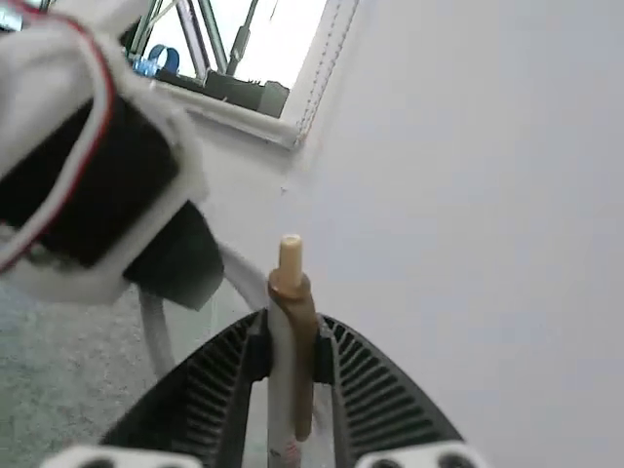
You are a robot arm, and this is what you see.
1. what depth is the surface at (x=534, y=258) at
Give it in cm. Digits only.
39.5
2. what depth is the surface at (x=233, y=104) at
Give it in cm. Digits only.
62.7
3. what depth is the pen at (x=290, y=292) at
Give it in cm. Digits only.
11.8
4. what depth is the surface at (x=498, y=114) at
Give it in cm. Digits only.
43.5
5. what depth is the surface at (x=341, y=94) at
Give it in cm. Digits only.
54.7
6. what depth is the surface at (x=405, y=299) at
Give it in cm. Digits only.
45.5
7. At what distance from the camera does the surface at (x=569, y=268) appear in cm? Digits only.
37.9
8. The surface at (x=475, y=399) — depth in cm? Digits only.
40.2
